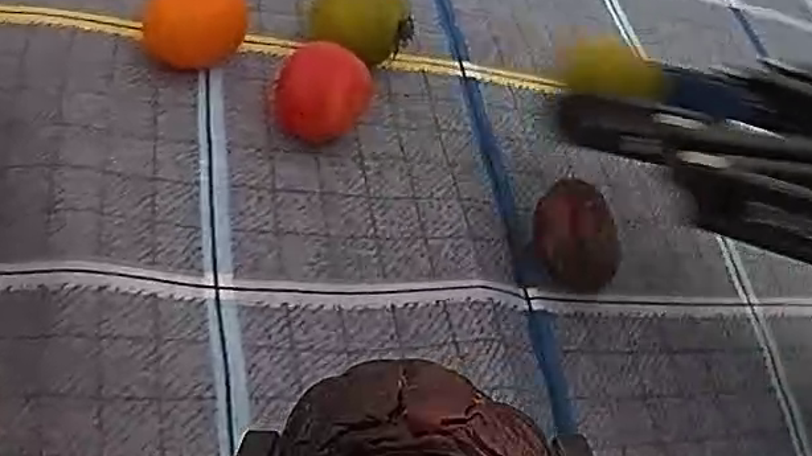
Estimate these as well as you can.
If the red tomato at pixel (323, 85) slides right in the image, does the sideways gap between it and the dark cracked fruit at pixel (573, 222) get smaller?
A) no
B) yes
B) yes
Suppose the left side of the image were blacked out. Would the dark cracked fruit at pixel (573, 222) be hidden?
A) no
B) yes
A) no
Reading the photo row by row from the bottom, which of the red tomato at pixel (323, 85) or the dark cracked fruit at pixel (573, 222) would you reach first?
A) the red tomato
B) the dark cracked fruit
B) the dark cracked fruit
